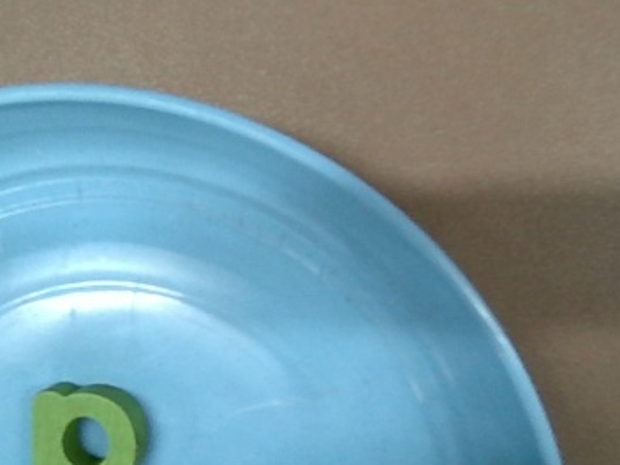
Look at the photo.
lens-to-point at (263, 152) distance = 13.1 cm.
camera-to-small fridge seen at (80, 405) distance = Can't see any small fridge.
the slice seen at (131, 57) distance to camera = Not in the image.
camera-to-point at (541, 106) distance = 14.9 cm.
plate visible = Yep.
